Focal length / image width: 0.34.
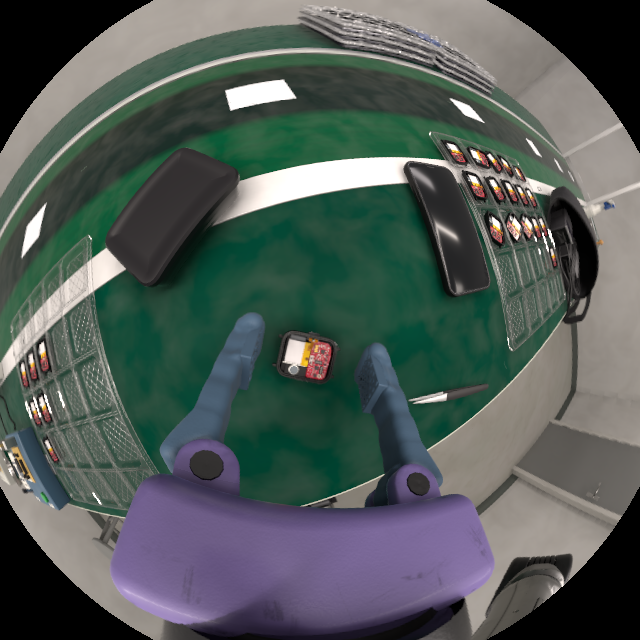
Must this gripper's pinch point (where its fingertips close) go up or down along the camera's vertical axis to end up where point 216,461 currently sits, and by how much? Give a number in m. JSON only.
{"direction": "down", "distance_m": 0.018}

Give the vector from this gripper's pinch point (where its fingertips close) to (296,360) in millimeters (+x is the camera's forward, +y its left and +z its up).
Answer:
(27, 13, -12)

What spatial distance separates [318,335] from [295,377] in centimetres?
3.6

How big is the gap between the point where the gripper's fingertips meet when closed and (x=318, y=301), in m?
0.052

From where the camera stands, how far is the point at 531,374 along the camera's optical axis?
3.931 ft

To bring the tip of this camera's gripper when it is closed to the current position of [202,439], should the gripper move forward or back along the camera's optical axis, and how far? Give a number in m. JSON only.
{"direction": "back", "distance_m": 0.086}

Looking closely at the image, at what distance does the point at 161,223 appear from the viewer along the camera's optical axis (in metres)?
0.127

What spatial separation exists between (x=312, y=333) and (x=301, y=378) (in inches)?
1.39

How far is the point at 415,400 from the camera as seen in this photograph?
18.3 centimetres

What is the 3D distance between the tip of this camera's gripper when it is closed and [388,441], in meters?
0.072

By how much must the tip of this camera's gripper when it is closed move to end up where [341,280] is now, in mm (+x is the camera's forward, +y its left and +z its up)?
(43, -23, 51)

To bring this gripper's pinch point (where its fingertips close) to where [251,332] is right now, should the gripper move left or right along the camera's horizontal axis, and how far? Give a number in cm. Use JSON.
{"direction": "left", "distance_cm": 3.2}

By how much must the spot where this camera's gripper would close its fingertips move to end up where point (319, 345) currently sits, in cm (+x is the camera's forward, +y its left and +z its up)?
(3.0, -0.4, -0.1)

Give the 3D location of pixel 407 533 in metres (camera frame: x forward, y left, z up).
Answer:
(0.028, -0.019, -0.046)

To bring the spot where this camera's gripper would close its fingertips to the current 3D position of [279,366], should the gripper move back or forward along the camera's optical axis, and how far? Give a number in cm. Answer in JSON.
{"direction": "forward", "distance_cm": 2.4}

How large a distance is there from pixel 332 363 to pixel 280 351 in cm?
4.0

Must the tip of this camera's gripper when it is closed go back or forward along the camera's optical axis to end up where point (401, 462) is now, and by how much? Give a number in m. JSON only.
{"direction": "back", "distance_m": 0.069}

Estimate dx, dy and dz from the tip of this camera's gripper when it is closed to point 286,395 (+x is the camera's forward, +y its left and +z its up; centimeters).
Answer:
(3.3, 2.2, -4.2)

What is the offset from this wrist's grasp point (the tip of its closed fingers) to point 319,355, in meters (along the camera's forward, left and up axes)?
(0.030, -0.004, -0.008)

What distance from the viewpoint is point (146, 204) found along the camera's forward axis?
0.124m
